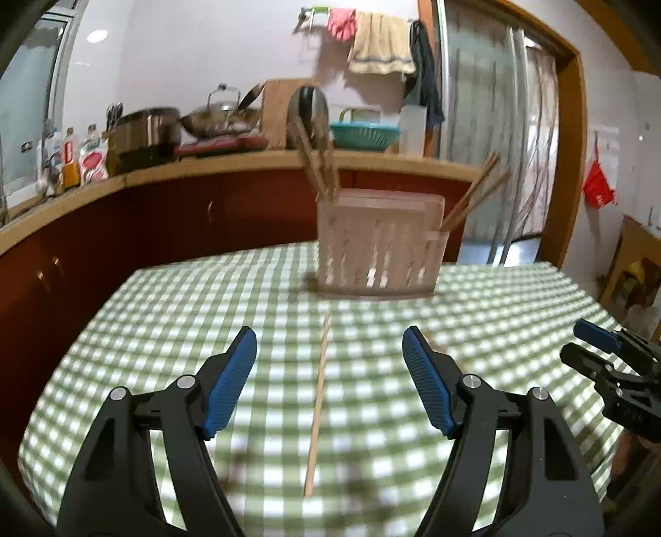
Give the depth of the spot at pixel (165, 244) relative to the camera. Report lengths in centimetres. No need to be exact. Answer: ~69 cm
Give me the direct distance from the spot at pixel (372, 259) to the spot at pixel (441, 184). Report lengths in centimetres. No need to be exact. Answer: ~47 cm
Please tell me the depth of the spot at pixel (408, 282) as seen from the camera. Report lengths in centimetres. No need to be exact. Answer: ~36 cm
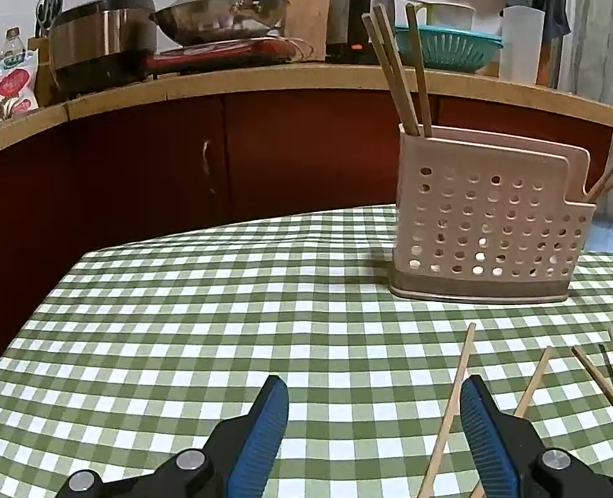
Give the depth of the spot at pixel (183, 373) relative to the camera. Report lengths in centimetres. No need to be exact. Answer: ~27 cm
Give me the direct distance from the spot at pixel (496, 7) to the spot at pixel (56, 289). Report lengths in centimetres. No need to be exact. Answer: ~128 cm
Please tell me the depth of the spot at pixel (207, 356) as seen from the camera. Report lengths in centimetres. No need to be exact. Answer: ~28 cm
